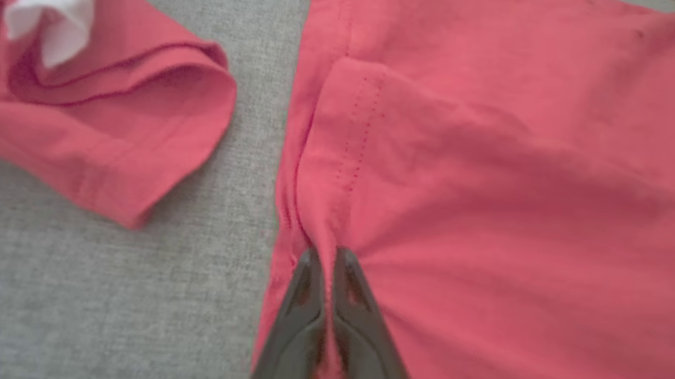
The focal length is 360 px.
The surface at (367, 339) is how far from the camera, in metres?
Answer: It's 0.070 m away.
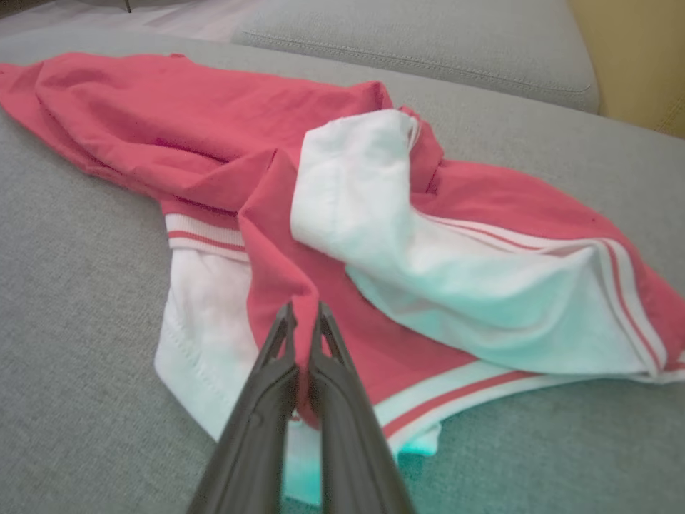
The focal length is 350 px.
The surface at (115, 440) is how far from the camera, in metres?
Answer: It's 0.114 m away.
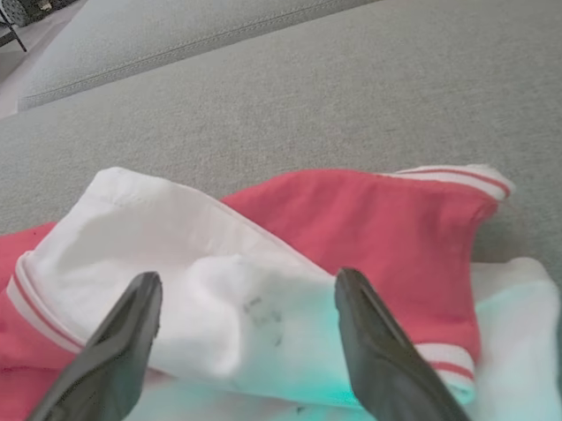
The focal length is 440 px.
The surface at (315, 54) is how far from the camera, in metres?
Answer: It's 0.307 m away.
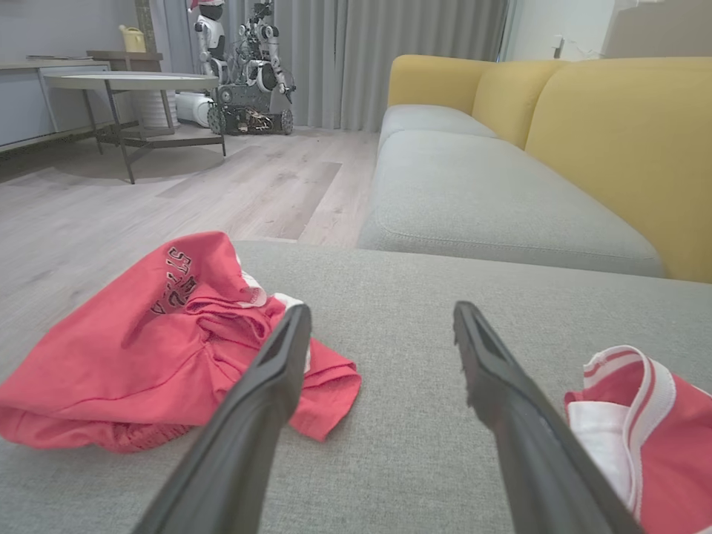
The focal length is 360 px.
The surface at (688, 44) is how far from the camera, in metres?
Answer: It's 1.030 m away.
